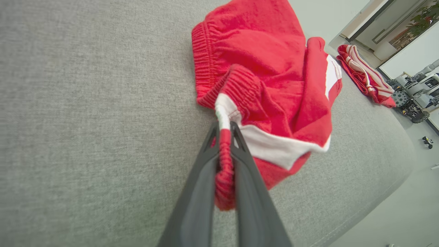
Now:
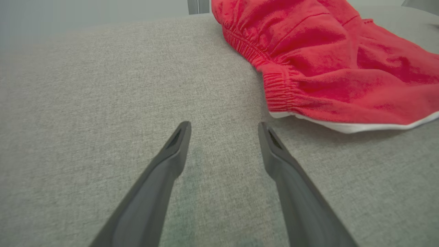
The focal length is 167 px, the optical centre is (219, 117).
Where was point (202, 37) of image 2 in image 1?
out of view
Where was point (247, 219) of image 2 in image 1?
[137, 102]
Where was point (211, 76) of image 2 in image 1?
[145, 9]
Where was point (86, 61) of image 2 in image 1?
out of view
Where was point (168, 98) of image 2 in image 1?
[96, 8]
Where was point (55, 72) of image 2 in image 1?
out of view
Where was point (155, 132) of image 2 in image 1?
[73, 25]
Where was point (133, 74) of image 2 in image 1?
out of view
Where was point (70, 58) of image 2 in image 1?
out of view
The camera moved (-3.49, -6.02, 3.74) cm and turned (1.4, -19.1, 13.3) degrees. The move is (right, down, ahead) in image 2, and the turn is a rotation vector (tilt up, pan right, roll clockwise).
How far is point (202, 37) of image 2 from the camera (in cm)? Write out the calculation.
Same point in image 1: out of view, so can't triangulate
Estimated depth ~ 22.8 cm
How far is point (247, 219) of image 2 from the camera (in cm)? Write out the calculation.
Same point in image 1: (137, 102)
Lens distortion: small
Without the rotation = (137, 102) rotated by (-1.4, 19.1, -13.3) degrees = (197, 119)
Disparity in y = 119 - 219 = -100 px
Pixels from centre = 119 - 117 = 2 px
Depth = (focal length * move down - pixels from centre * move ahead) / disparity = (167 * (-6.02) - 2 * 3.74) / (-100) = (-1005.34 - 7.48) / (-100) = -1012.82 / (-100) = 10.1 cm
